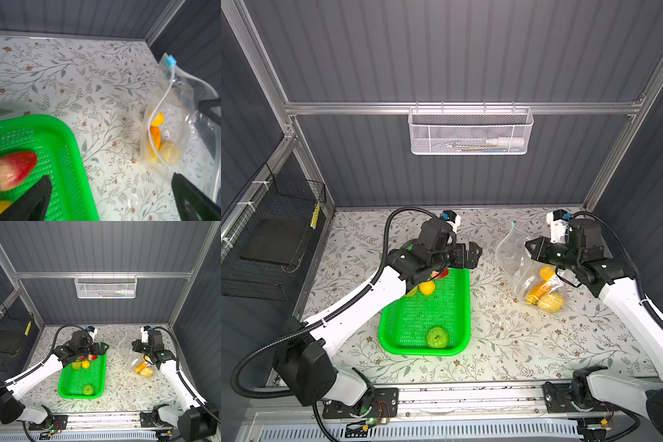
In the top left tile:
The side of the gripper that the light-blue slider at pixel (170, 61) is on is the right.
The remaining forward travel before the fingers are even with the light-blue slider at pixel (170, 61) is 125 millimeters.
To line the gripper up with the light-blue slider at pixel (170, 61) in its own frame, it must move 67 millimeters up.
